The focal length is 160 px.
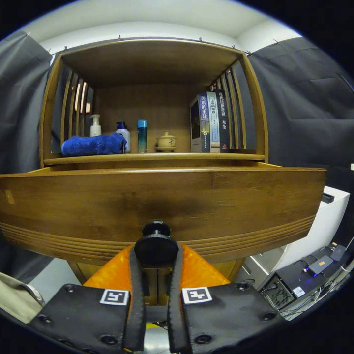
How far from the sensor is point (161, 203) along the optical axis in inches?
5.80

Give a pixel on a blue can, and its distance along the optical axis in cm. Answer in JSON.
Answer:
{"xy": [142, 136], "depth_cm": 59.5}

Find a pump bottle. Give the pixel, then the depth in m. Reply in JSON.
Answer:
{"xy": [95, 125], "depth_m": 0.551}

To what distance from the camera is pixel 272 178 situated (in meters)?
0.161

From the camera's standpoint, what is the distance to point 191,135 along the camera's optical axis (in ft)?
2.208

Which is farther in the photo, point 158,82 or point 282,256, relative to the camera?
point 158,82

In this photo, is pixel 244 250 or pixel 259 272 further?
pixel 259 272

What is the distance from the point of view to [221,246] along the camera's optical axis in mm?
165

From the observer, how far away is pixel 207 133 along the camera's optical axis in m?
0.533

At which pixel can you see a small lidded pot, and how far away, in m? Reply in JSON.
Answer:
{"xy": [165, 142], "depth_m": 0.600}

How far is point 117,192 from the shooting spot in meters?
0.140

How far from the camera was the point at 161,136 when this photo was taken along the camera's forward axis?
597 millimetres

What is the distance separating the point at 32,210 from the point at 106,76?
63.8 centimetres

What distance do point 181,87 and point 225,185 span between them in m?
0.696

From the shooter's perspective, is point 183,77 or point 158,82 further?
point 158,82

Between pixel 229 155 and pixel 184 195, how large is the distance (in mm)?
242

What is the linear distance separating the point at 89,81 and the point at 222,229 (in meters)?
0.756

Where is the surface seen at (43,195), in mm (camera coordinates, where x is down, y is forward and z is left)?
(21, 128, 141)

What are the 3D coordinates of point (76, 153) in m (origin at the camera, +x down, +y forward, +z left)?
(-0.077, 0.365, 0.265)

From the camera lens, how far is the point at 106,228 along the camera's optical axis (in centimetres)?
14.5

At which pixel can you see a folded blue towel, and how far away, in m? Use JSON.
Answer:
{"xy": [93, 146], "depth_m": 0.372}
